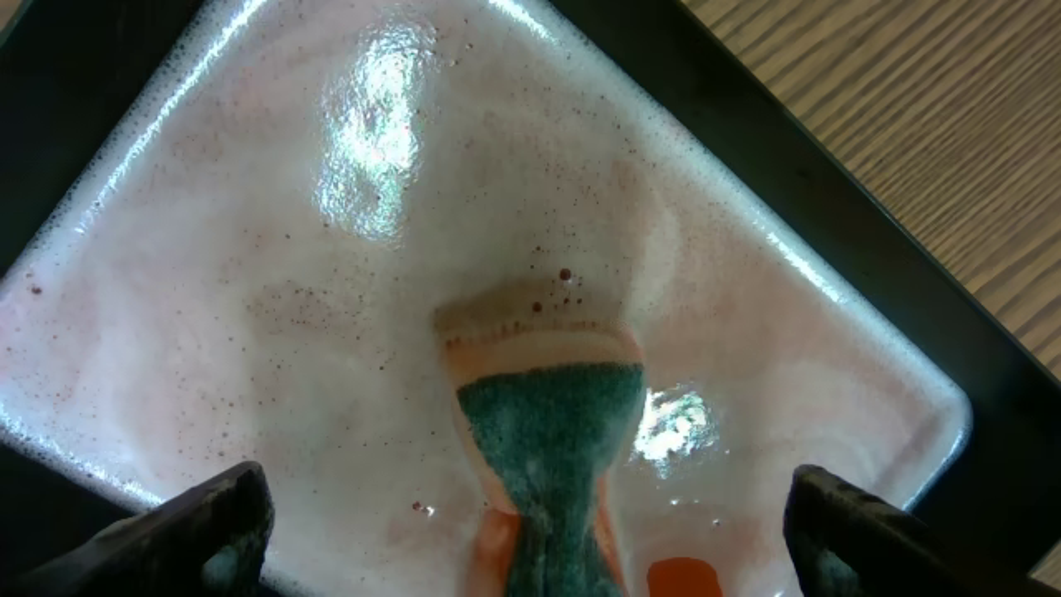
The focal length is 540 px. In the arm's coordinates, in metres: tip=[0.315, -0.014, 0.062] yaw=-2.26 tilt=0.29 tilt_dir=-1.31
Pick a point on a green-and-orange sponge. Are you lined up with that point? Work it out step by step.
Green-and-orange sponge: pixel (547, 413)
Where the gripper would land: (503, 423)
Gap right in the picture ≈ 0.010 m
Gap up in the picture ≈ 0.002 m
Picture right, in the arm's axes = (cos(yaw), sin(yaw)) = (cos(-2.26), sin(-2.26)) = (-0.636, -0.772)
Picture up, in the arm's axes = (-sin(yaw), cos(yaw)) = (0.772, -0.636)
Move = gap right × picture right + gap up × picture up = 0.010 × (-0.636, -0.772) + 0.002 × (0.772, -0.636) = (-0.005, -0.009) m
Goal = tip + move = (0.315, -0.014) + (-0.005, -0.009) = (0.310, -0.023) m
Distance to move = √((-0.005)² + (-0.009)²) = 0.010 m
Lined up (within 0.02 m)? 0.010 < 0.02, so yes
